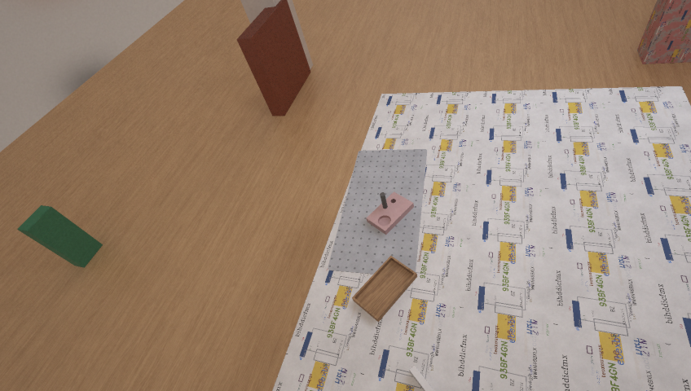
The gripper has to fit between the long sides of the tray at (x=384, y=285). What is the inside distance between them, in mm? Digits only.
71

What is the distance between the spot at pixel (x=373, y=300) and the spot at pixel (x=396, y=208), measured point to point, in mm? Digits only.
264

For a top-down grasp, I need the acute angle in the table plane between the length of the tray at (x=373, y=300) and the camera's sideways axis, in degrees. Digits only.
45

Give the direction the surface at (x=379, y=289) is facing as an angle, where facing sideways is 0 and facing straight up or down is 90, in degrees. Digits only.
90

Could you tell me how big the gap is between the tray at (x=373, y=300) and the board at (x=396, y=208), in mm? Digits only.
75

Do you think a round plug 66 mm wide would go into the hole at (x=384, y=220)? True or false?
False.

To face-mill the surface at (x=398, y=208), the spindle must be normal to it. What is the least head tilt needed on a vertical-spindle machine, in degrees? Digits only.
1

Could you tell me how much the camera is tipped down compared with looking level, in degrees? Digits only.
47

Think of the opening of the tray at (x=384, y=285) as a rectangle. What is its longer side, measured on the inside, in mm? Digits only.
133

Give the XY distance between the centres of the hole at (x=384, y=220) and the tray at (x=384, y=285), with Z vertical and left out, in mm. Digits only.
186

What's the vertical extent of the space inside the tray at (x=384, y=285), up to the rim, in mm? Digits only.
13

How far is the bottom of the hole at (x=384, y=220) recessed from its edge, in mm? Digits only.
9

